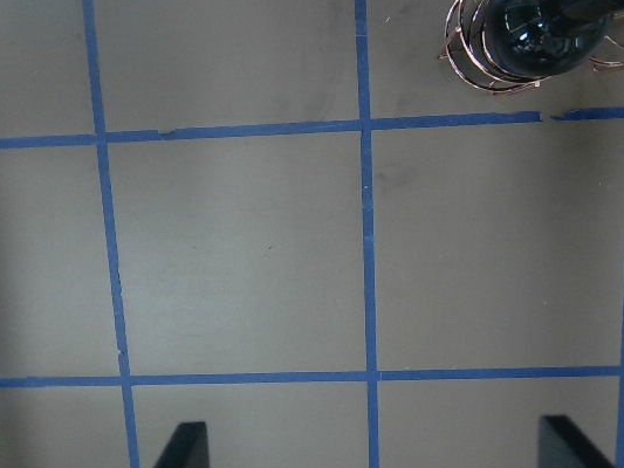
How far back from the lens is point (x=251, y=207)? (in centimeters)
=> 50.6
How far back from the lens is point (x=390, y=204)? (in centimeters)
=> 49.3
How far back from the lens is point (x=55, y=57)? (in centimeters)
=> 49.9
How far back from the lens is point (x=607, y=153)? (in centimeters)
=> 46.7
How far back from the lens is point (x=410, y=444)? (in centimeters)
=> 53.3
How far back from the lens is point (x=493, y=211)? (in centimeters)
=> 48.5
